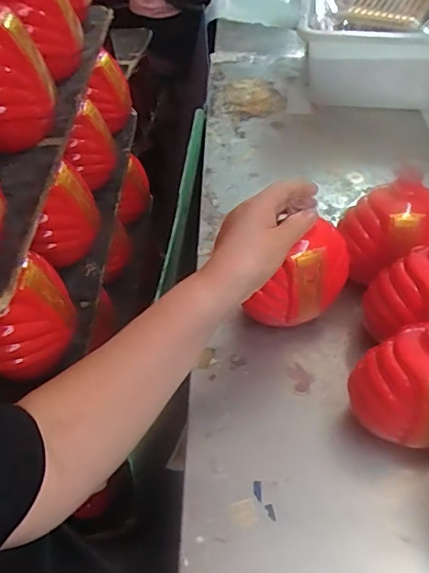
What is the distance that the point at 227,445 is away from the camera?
1.612ft

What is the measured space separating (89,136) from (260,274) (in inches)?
15.08

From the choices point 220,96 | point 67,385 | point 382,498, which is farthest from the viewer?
point 220,96

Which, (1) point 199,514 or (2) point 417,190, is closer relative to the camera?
(1) point 199,514

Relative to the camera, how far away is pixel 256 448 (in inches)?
19.26

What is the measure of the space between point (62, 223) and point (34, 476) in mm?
320

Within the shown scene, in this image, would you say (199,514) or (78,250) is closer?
(199,514)

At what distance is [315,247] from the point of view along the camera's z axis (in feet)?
1.67

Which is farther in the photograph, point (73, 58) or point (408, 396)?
point (73, 58)

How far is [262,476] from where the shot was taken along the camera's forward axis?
47.1cm

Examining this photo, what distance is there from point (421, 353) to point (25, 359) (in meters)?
0.38

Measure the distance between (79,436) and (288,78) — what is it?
86.6 cm

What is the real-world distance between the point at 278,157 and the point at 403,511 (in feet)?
1.89

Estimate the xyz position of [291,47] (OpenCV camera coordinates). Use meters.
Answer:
(0.189, -0.580, 1.162)

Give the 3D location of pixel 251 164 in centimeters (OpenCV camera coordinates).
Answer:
(6.3, -20.8, 82.4)

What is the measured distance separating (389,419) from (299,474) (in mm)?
101

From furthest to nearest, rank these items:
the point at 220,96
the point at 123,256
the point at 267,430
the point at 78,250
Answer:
the point at 220,96 → the point at 123,256 → the point at 78,250 → the point at 267,430

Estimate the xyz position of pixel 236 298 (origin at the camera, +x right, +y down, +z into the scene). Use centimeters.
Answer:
(2.0, 1.1, 43.7)

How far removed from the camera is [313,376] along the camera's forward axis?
1.789ft

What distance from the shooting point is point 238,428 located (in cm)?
50.5

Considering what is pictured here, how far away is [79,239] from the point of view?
60.7 centimetres

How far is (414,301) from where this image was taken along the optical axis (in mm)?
498

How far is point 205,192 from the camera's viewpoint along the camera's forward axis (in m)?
0.75
